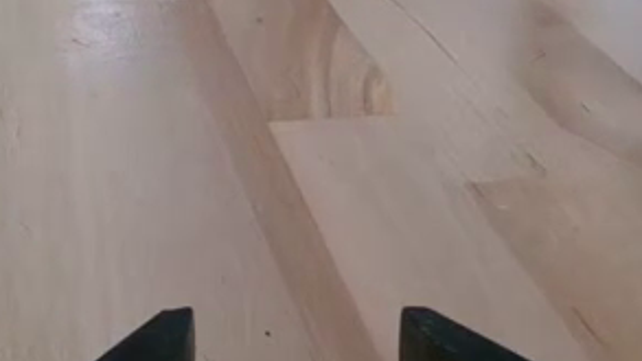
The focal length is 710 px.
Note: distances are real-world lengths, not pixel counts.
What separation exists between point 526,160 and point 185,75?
106mm

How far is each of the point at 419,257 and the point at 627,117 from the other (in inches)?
4.28

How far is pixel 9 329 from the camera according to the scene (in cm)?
13.8

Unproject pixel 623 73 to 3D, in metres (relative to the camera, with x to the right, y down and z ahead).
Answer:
(0.106, -0.037, 0.267)

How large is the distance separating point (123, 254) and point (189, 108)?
0.206 ft

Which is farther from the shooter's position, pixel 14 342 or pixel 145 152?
pixel 145 152

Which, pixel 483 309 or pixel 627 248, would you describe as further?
pixel 627 248

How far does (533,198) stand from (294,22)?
4.22 inches

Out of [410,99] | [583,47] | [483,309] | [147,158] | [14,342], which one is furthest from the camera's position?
[583,47]

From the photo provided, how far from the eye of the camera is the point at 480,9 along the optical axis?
291mm

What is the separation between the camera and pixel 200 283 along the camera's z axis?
15.7 centimetres

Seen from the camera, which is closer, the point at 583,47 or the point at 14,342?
the point at 14,342

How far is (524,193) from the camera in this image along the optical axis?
0.664ft

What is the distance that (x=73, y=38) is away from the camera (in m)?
0.228

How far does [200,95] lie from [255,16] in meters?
0.056

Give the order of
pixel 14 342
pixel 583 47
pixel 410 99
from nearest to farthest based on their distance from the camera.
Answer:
pixel 14 342 → pixel 410 99 → pixel 583 47

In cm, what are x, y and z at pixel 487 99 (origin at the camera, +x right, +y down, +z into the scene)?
(5.2, -2.6, 23.8)

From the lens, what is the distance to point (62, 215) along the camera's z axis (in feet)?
0.545

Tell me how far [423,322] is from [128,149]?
0.114 meters

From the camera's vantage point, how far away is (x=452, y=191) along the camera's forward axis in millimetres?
198

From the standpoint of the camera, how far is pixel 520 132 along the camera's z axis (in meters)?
0.226

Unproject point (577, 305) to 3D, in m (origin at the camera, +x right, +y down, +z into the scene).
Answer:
(0.059, 0.029, 0.172)

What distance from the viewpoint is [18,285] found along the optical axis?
0.483 ft
